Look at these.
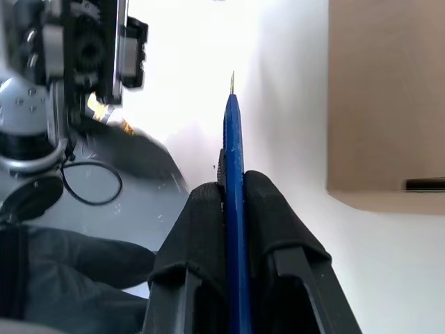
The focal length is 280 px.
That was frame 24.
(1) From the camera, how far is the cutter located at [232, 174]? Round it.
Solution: Approx. 0.08m.
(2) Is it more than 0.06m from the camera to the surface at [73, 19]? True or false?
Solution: True.
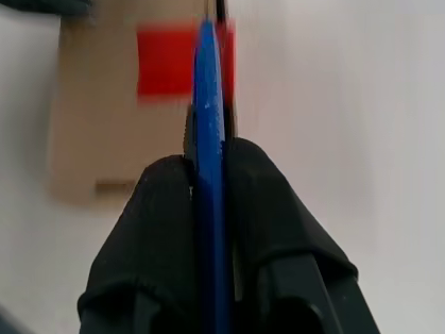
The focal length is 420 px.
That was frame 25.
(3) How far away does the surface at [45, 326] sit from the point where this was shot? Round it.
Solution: Approx. 0.24m.
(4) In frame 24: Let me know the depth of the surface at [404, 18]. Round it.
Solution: Approx. 0.17m.
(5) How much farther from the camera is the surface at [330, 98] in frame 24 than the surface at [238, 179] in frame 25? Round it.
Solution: 0.11m.
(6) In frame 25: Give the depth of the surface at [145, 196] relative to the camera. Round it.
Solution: Approx. 0.07m.
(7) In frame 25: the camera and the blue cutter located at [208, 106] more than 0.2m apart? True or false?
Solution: False.
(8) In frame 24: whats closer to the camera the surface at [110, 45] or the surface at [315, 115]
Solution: The surface at [110, 45].
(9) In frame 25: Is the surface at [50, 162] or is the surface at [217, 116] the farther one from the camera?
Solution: The surface at [50, 162].
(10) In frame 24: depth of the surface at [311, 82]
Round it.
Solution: Approx. 0.20m.
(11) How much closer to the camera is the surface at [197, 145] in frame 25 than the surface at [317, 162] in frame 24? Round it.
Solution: 0.10m.
